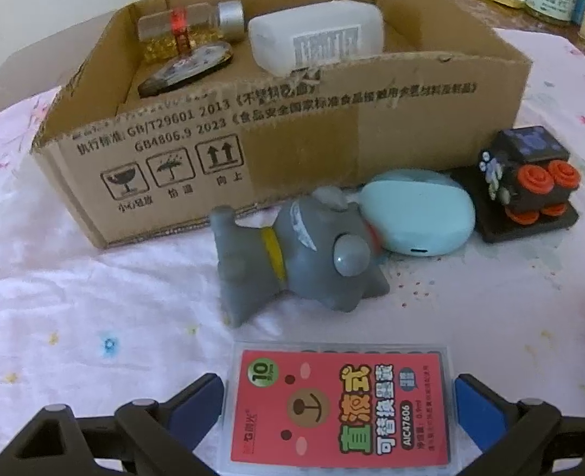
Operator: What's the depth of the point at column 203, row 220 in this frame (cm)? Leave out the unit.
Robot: 21.6
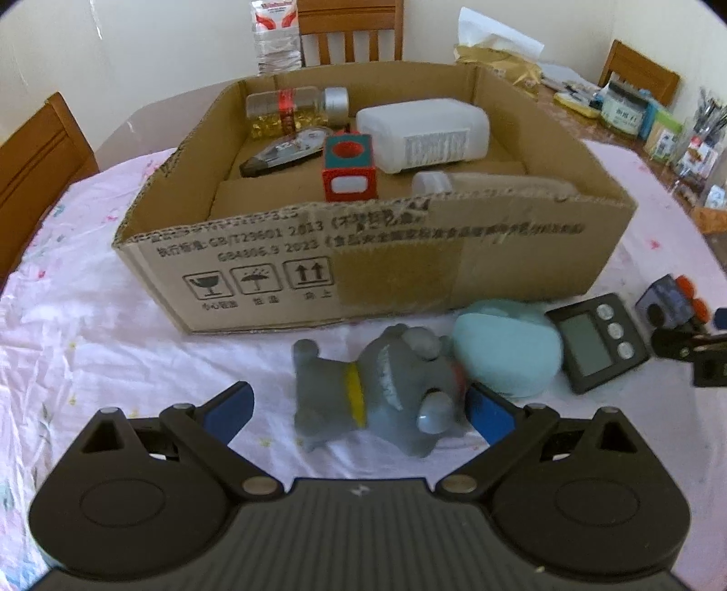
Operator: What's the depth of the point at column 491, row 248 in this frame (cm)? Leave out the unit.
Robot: 13.9
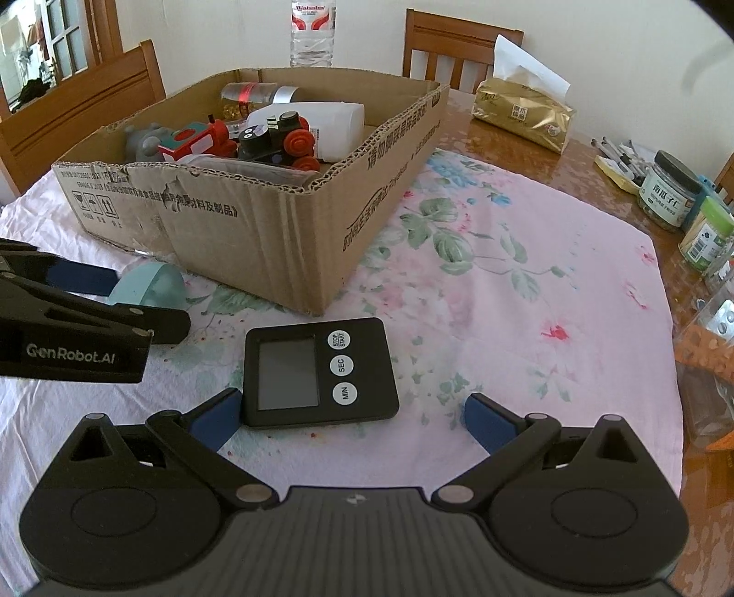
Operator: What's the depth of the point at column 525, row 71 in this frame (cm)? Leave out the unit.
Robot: 30.7
